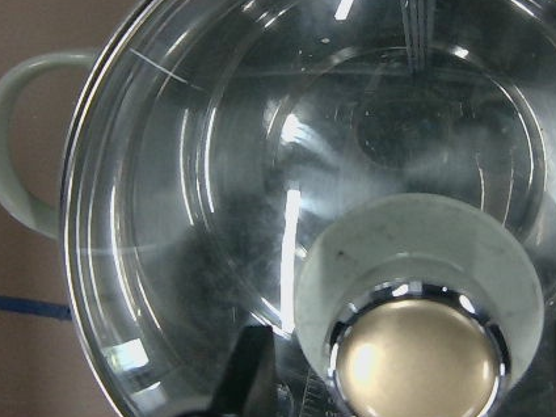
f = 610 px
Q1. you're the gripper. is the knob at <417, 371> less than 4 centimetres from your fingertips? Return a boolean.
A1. True

